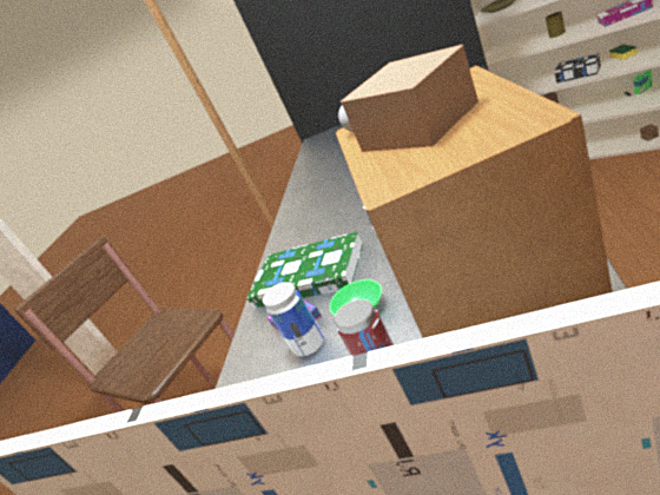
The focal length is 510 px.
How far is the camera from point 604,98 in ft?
8.42

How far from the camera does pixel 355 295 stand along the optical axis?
0.99 m

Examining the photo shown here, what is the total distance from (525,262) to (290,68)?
4.724ft

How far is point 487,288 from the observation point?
0.71 metres

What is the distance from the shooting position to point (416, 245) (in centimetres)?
66.4

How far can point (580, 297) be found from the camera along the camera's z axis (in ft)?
2.39

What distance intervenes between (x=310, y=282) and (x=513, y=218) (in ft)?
1.62

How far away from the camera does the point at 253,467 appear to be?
469mm

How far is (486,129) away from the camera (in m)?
0.69

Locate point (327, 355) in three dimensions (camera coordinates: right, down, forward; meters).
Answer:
(-0.005, 0.192, 0.893)

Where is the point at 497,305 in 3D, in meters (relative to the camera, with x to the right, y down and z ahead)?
(0.237, 0.083, 0.722)

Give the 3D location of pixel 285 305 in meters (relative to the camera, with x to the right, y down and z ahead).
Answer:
(-0.075, 0.100, 0.857)

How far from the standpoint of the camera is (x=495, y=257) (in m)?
0.68

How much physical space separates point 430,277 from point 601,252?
0.23m

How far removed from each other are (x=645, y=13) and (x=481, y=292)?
2.08 m

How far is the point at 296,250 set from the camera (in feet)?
3.94

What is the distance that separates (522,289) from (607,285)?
126 mm

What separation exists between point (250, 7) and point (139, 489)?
1686mm
